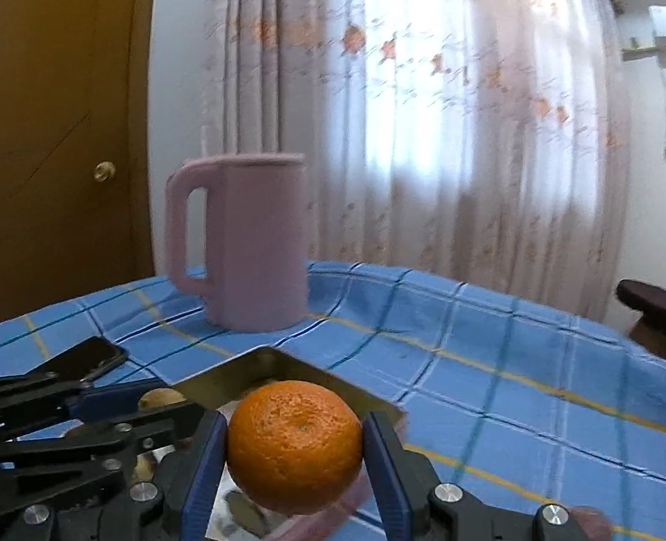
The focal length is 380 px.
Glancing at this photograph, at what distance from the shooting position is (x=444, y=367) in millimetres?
384

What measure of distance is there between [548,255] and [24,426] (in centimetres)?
197.8

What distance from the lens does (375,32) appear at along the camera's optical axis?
3.427 ft

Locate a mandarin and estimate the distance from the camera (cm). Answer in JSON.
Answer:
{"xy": [296, 456], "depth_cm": 9.6}

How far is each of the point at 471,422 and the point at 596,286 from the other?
221.7 cm

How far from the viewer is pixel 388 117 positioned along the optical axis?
115.6cm

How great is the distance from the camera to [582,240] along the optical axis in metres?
1.741

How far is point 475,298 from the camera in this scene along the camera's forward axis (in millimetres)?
445

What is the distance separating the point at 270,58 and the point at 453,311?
0.882 metres

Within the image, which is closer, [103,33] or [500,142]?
[103,33]

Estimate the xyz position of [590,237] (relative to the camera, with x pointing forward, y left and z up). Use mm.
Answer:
(1740, -1449, 241)

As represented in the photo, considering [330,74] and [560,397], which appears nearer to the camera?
[560,397]

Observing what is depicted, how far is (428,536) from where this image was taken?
6.3cm

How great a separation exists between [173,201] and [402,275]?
0.308 m

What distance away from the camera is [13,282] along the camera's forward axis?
78.4cm

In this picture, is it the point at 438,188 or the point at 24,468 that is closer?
the point at 24,468

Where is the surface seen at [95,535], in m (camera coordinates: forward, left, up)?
(0.053, 0.050, -0.055)

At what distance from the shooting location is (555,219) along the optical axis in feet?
5.339
